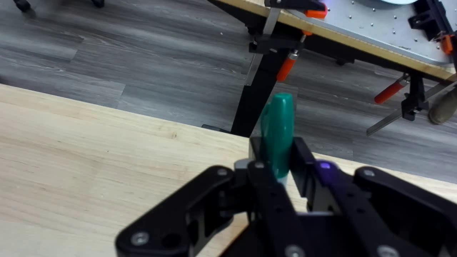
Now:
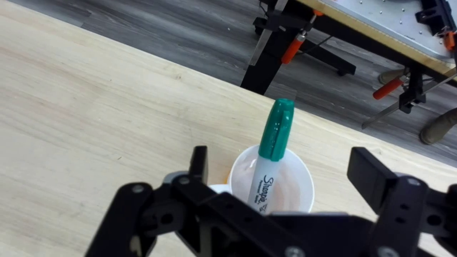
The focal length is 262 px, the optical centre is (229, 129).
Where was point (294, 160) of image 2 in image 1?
hidden
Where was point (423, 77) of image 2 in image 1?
[424, 82]
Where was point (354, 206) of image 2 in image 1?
hidden
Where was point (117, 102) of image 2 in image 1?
[117, 174]
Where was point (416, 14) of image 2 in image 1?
[409, 20]
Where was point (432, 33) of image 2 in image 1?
[428, 38]
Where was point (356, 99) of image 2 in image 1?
[359, 87]
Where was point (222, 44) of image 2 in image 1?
[217, 51]
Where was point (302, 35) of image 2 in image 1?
[295, 54]
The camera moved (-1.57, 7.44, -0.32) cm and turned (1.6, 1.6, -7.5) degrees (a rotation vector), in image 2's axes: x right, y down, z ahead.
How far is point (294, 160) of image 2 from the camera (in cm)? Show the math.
Match in image 1: hidden, so can't triangulate
Depth by eye ~ 22.9 cm
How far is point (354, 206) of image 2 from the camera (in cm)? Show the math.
Match in image 1: hidden, so can't triangulate
Depth by eye ~ 30.9 cm
